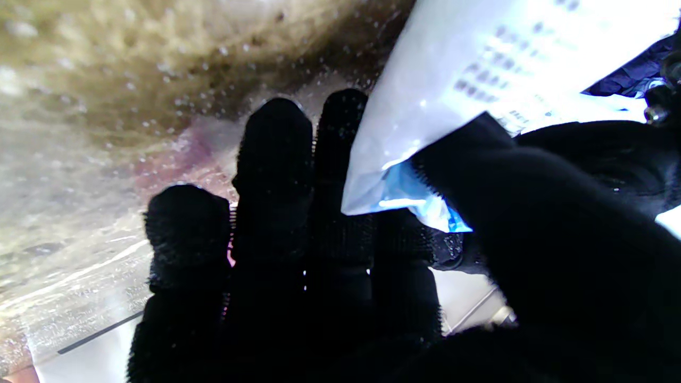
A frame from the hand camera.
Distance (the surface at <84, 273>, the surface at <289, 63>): 0.143 meters
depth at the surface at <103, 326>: 0.382 meters
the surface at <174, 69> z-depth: 0.053 meters
